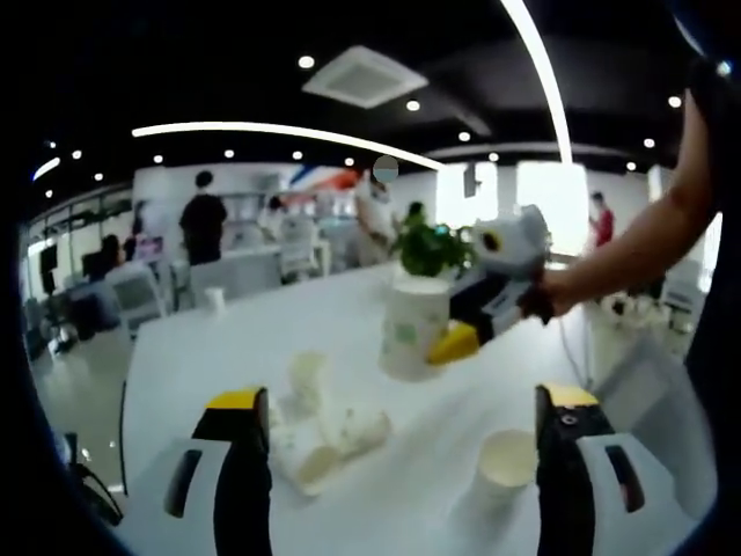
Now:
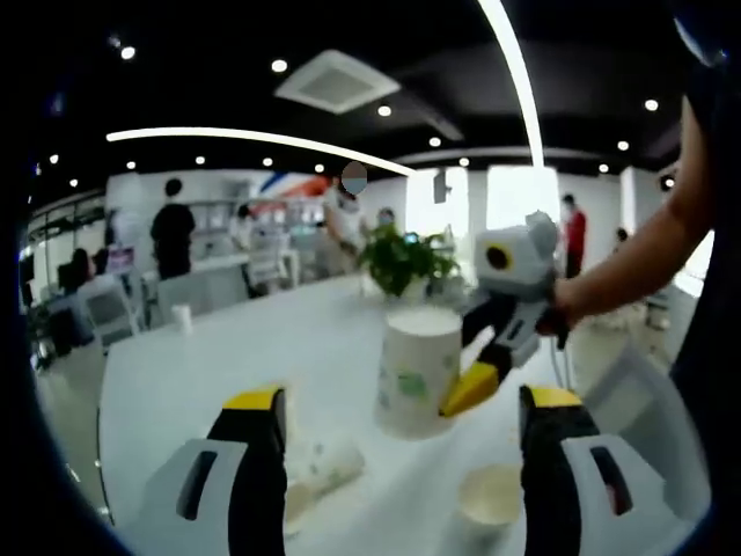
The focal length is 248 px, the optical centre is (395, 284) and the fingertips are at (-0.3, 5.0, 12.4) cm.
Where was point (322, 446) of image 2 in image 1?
[353, 411]
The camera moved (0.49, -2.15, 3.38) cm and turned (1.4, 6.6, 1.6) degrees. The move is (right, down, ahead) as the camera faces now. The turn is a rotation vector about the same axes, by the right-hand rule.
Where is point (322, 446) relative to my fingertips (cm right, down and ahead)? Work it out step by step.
Match in image 1: (353, 411)
Lens distortion: too large to triangulate
Estimated depth ≈ 23.8 cm
Right of the camera ≈ -8.7 cm
Down from the camera ≈ 19.2 cm
Offset = (right, down, depth) − fingertips = (-8.7, 19.2, 23.8) − (-0.3, 5.0, 12.4) = (-8.4, 14.2, 11.4) cm
Between the fingers? no
